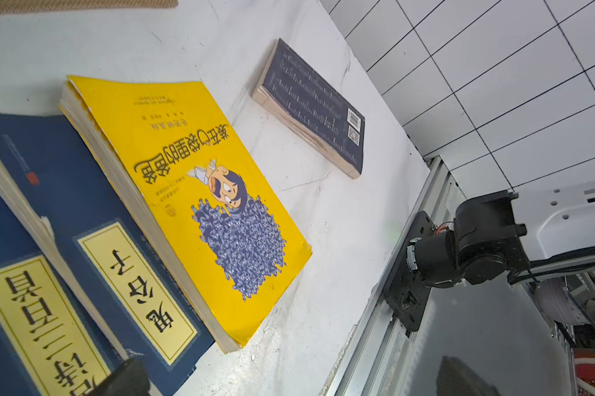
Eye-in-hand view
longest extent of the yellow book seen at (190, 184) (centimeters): 20.4
